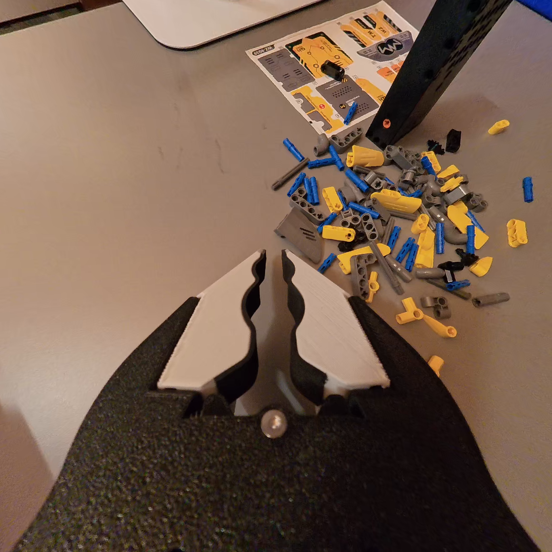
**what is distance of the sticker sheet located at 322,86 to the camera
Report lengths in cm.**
22.6 centimeters

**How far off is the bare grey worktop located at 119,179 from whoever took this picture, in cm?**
17.8 centimeters

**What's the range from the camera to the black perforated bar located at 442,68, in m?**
0.147 meters

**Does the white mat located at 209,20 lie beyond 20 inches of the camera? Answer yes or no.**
no

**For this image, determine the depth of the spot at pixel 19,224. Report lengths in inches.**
6.3 inches

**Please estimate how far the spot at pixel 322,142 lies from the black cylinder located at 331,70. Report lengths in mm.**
94 millimeters

